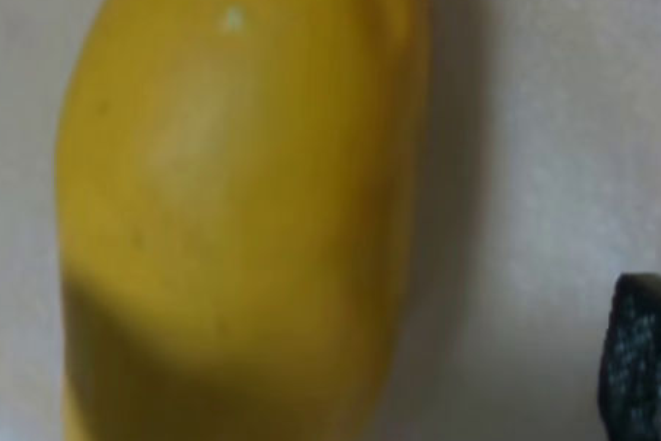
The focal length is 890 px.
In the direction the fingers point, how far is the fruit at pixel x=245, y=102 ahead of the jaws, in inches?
Approximately 0.7 inches
